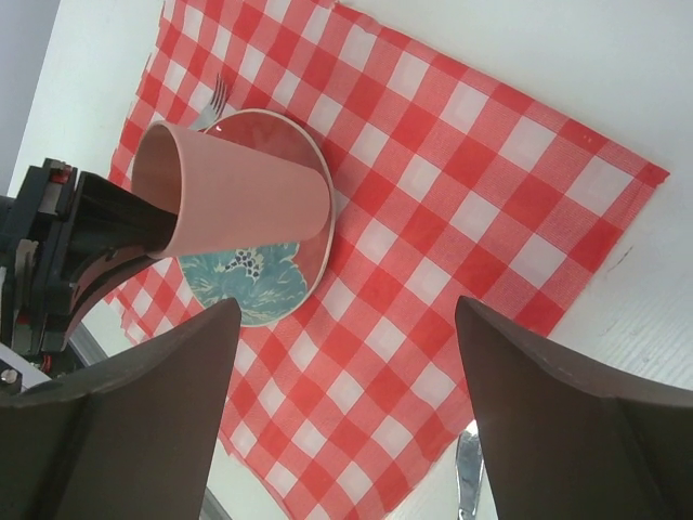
1. in the picture how much farther away the surface at (354,425) is than the surface at (643,64)
No need to be exact.
I'd say 11 centimetres.
2. Checking: how far is the surface at (270,285) from my camera right now? No need to be exact.
The camera is 42 centimetres from the surface at (270,285).
3. What is the direct line distance between the surface at (487,314) and the surface at (218,143)? No need to be exact.
Straight line: 22 centimetres.
4. Camera distance of the surface at (26,241)? No need to be exact.
It's 19 centimetres away.
5. From the camera, how far is the surface at (218,143)? No need to be exact.
Approximately 27 centimetres.
6. how far away is the surface at (134,166) from the surface at (26,241)
No need to be exact.
~11 centimetres
